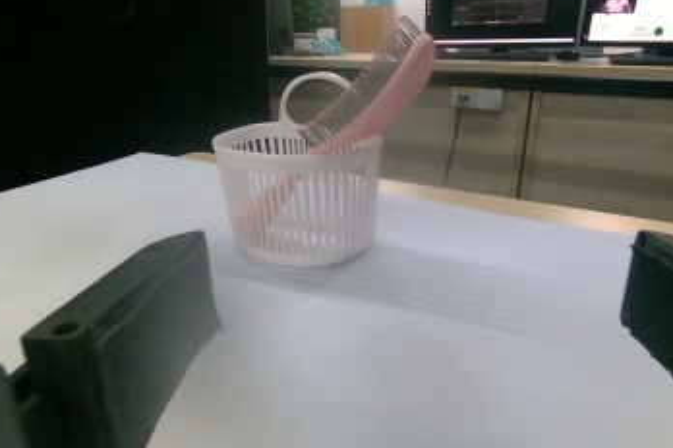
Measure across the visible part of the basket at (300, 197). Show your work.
True size ≈ 12.4 cm
Edges: (225, 190), (380, 155)
Apparent size = √((380 − 225)² + (190 − 155)²) = 159 px
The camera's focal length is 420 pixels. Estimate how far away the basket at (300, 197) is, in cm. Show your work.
Distance = focal length × true size ÷ apparent size = 420 × 12.4 ÷ 159 = 32.8 cm
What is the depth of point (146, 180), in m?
0.532
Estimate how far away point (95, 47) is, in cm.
137.1
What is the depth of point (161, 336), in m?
0.068
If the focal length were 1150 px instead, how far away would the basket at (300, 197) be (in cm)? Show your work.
Distance = focal length × true size ÷ apparent size = 1150 × 12.4 ÷ 159 = 89.7 cm
